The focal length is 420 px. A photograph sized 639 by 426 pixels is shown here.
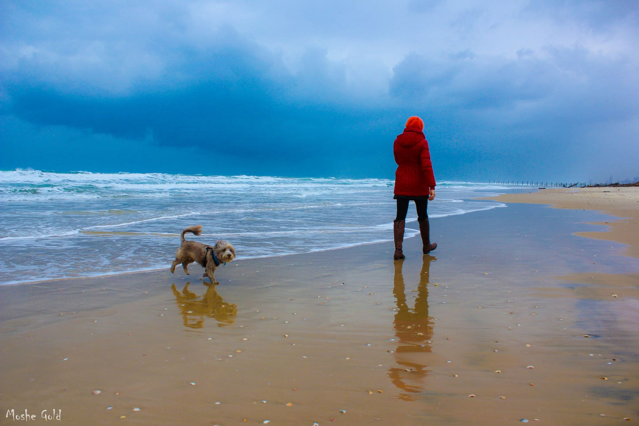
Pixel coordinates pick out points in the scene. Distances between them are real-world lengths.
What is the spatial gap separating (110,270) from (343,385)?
4577 millimetres

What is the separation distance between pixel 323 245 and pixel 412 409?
19.2ft

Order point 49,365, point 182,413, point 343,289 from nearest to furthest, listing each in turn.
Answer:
point 182,413, point 49,365, point 343,289

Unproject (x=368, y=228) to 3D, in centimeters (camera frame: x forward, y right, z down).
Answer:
(1067, 123, 39)

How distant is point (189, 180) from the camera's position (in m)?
48.8

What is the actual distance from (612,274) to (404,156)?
316cm

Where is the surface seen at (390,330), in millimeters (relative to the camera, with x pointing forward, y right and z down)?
(3416, 575, 950)

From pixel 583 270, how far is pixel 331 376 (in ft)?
14.5

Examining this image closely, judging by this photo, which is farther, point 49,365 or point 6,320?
point 6,320

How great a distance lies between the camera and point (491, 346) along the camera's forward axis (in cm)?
303

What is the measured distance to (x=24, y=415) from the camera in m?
2.23

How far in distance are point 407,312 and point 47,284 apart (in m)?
4.20

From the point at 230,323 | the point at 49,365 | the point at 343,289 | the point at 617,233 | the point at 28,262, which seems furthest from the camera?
the point at 617,233

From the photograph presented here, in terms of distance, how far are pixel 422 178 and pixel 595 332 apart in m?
3.72

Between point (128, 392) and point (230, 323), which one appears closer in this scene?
point (128, 392)

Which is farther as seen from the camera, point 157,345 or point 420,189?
point 420,189

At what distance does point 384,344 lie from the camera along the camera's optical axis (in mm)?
3107

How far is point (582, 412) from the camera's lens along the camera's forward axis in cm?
215

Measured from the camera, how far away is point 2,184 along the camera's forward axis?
96.3ft

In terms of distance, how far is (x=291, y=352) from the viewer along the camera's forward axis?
2986 mm

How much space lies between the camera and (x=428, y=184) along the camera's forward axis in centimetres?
665

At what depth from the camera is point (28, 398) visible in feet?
7.80

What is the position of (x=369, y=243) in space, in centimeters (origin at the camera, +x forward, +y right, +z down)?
(834, 98, 59)
